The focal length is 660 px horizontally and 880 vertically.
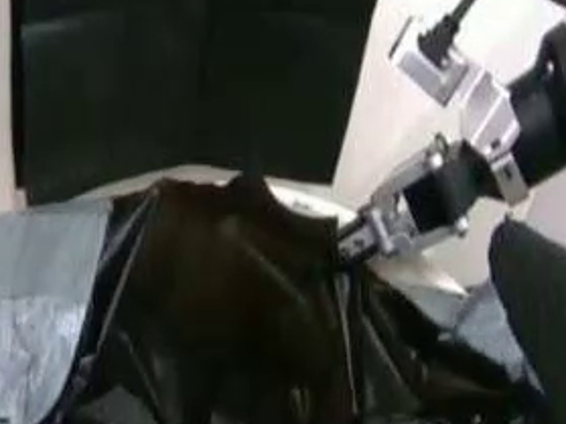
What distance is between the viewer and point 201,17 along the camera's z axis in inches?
20.18

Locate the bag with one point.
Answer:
(203, 412)

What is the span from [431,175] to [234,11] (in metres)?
0.200

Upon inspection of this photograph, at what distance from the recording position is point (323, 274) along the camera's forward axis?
442mm

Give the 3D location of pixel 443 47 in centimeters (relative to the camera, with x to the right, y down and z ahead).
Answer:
(9.2, -7.2, 41.3)

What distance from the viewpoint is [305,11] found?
1.811 feet

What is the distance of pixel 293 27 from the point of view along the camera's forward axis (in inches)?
21.80

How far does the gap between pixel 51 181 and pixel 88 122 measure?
0.146 feet

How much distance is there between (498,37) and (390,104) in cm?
13.2

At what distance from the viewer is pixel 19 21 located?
435 millimetres

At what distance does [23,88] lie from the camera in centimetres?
44.9

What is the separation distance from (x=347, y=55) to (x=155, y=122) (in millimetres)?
173

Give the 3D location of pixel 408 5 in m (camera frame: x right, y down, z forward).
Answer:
(0.117, -0.148, 0.665)

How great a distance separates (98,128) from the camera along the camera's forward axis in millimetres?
500

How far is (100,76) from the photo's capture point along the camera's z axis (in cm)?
48.3
